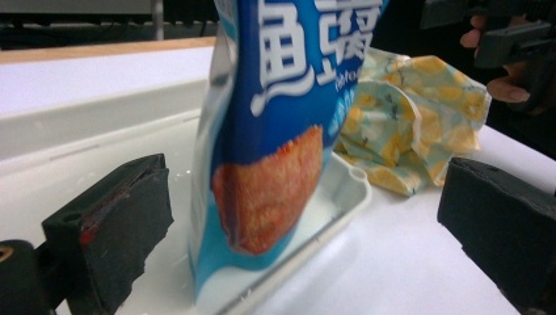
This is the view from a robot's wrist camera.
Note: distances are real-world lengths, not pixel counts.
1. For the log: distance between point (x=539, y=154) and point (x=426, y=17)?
35.1 cm
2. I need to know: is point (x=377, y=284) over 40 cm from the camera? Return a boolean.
false
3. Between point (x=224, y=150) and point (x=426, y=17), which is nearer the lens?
point (x=224, y=150)
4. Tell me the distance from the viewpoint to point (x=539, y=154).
44.1 cm
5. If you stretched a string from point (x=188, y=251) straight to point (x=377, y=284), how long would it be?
13.7 cm
